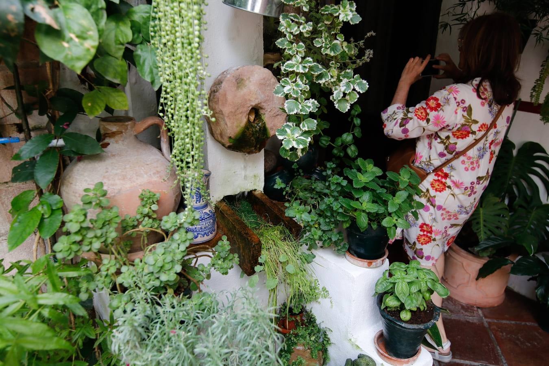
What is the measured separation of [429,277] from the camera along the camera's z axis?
4.42 feet

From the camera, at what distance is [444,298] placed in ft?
8.46

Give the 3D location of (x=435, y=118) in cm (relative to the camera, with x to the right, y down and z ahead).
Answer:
(78, -31, 167)

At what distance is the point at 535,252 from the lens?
2.44 m

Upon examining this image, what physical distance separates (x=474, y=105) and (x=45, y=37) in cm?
176

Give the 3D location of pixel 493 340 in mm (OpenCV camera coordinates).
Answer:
(1391, 1004, 2195)

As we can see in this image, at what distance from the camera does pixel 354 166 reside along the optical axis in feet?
4.92

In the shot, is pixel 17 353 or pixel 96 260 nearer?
pixel 17 353

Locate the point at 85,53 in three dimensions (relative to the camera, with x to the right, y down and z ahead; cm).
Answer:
(-44, -30, 81)

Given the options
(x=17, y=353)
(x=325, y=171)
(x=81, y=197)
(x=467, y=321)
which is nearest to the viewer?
(x=17, y=353)

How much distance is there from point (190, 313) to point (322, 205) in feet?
2.36

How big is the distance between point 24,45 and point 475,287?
2851 mm

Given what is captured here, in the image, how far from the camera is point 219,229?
1504 mm

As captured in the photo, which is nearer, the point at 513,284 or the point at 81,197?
the point at 81,197

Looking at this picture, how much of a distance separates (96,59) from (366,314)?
55.9 inches

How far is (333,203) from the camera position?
1.42 m

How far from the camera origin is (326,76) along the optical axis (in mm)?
1378

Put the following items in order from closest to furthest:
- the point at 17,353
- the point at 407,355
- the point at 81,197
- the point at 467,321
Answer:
the point at 17,353 → the point at 81,197 → the point at 407,355 → the point at 467,321

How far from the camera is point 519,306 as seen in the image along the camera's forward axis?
2506mm

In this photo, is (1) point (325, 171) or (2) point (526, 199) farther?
(2) point (526, 199)

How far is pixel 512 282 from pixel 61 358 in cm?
298

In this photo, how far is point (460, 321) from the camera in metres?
2.35

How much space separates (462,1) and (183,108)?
7.78 ft
